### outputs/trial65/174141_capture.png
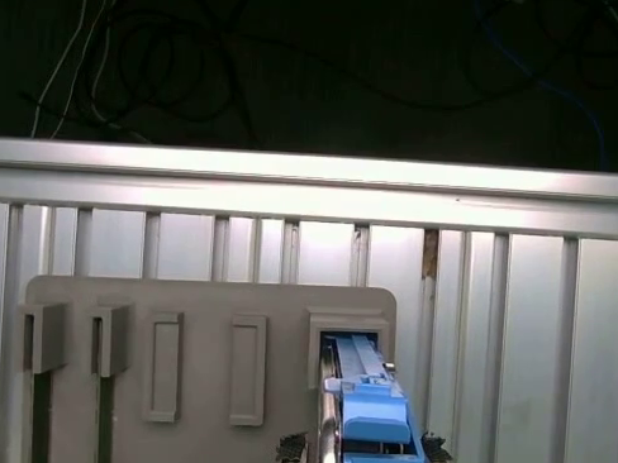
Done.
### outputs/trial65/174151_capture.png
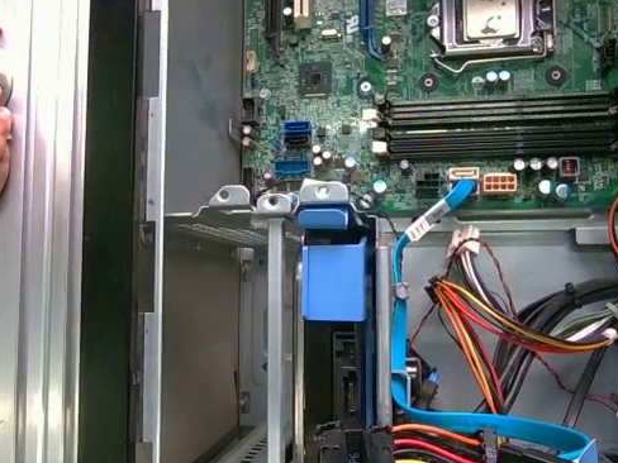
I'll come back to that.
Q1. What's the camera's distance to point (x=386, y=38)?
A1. It's about 0.323 m away.

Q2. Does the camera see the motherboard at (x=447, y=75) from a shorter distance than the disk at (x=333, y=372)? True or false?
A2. False

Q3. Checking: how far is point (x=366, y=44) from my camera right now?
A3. I'd estimate 0.329 m.

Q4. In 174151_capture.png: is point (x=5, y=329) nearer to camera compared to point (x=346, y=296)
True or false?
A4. False

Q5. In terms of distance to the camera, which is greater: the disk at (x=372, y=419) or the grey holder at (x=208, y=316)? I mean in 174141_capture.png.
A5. My answer is the grey holder.

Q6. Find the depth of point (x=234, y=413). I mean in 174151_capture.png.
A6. 0.310 m, roughly.

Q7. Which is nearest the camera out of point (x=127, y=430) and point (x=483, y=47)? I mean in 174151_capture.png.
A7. Point (x=127, y=430) is closer to the camera.

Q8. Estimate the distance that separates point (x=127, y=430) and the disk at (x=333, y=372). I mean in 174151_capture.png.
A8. My estimate is 0.072 m.

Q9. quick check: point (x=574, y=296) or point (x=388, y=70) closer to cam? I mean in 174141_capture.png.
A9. I'd say point (x=574, y=296).

